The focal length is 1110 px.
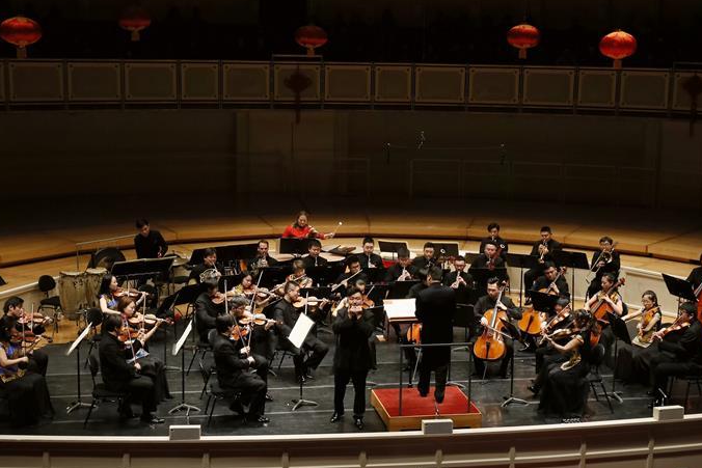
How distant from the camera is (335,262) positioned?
15516 millimetres

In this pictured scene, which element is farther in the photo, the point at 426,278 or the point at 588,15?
the point at 588,15

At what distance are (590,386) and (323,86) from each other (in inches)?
422

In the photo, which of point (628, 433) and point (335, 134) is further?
point (335, 134)

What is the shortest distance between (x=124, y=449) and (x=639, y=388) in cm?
644

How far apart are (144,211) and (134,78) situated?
99.9 inches

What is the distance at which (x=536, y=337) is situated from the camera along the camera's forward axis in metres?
14.5

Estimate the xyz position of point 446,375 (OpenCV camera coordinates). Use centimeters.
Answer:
(104, 155, 1218)

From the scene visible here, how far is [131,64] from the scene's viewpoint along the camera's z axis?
69.3 feet

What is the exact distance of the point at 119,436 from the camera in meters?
11.4

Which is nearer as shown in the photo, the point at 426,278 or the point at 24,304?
the point at 426,278

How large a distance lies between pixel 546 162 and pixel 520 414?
12.1m

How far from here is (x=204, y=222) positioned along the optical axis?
2060 centimetres

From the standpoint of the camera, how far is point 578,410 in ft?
41.0

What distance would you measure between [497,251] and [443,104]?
22.3 ft

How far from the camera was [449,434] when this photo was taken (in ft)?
33.8

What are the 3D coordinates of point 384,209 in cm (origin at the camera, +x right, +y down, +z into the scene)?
(67, -50, 2218)

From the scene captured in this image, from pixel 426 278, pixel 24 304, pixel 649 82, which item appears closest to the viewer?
pixel 426 278

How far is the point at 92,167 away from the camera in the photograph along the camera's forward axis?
23.1m

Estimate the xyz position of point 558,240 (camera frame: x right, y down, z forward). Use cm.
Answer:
(368, 11, 1978)

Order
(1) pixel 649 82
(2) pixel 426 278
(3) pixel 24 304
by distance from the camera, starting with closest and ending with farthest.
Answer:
(2) pixel 426 278 → (3) pixel 24 304 → (1) pixel 649 82

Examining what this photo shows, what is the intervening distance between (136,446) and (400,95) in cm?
1324

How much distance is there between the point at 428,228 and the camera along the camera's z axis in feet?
67.1
